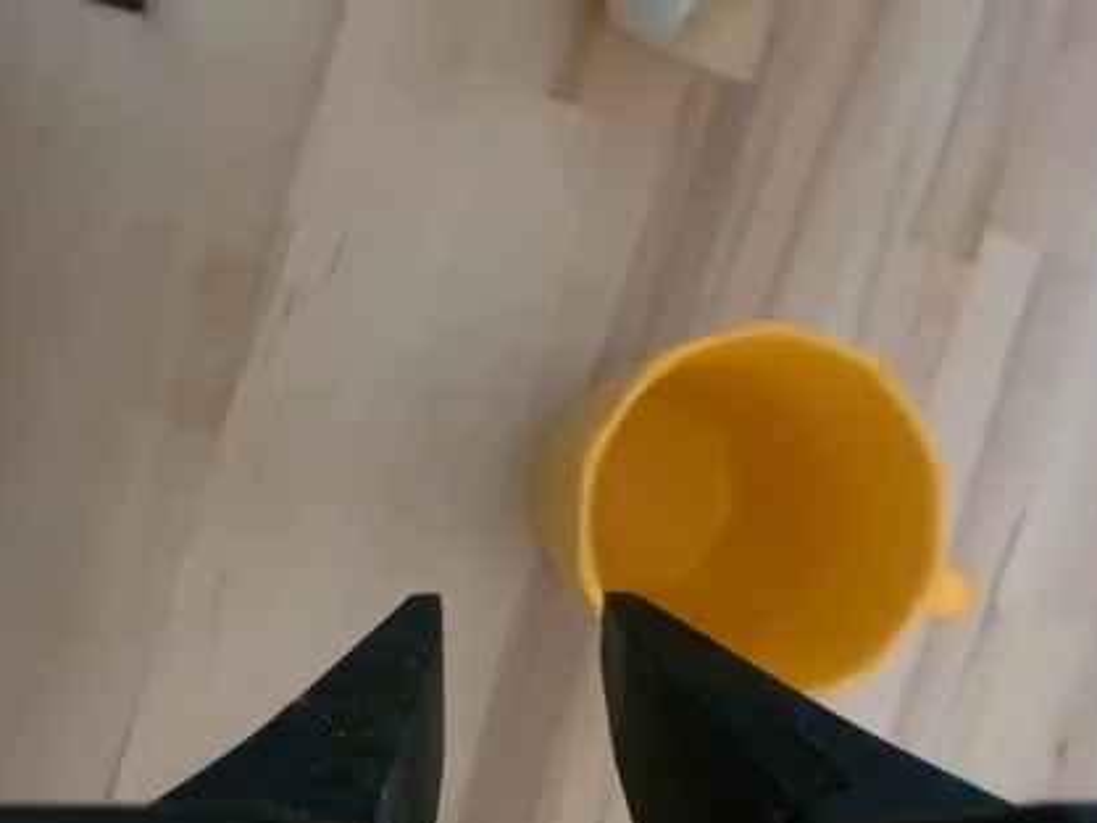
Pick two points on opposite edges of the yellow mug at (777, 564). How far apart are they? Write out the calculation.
Actual size ≈ 9.0 cm
Edge pixels: (660, 353), (843, 684)
Apparent size = √((843 − 660)² + (684 − 353)²) = 378 px
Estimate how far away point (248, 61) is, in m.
0.27
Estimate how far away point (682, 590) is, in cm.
28.6
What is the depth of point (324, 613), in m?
0.28
